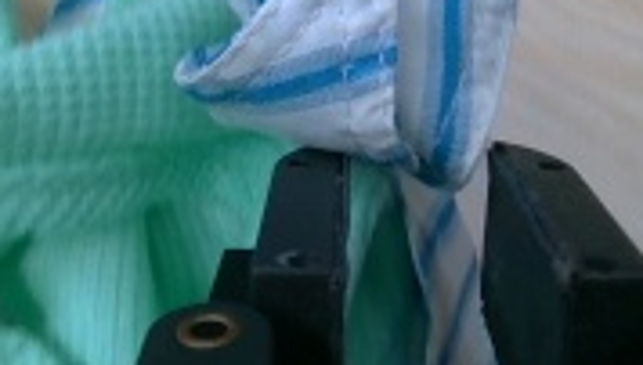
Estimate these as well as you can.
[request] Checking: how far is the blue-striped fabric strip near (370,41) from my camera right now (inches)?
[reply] 3.5 in or so.
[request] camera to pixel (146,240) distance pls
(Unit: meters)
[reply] Maybe 0.119 m.
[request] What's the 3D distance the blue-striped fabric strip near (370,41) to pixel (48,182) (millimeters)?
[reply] It comes to 46 mm.
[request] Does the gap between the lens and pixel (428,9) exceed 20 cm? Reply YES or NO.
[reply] NO
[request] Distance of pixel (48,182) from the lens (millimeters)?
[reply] About 103 mm.
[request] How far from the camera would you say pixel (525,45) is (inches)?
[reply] It's roughly 6.8 in from the lens.
